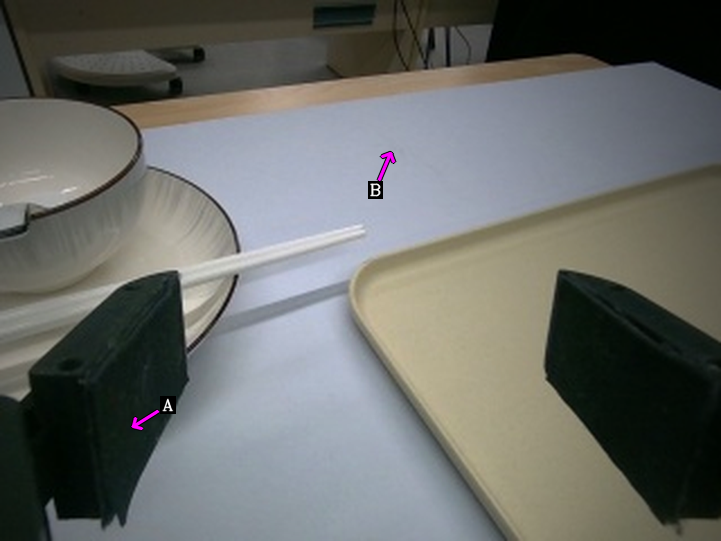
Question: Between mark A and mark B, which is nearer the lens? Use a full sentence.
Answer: In this photo, of mark B and mark A, the one closer to the camera is mark A.

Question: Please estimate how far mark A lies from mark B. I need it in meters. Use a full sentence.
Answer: Going straight from mark A to mark B covers 0.345 m.

